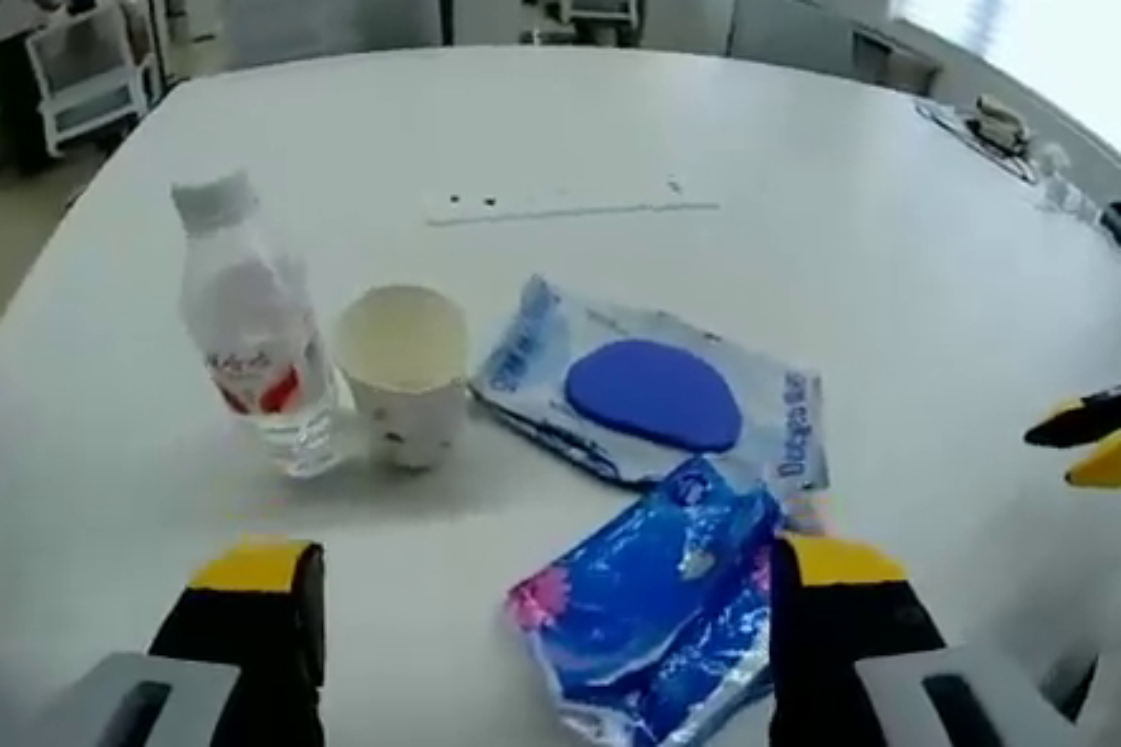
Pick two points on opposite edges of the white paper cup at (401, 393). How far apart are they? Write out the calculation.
True span ≈ 9.4 cm
Opposite edges: (401, 287), (401, 467)
Apparent span = 467 - 287 = 180 px
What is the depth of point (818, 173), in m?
0.63
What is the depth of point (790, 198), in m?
0.56
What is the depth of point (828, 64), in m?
1.38
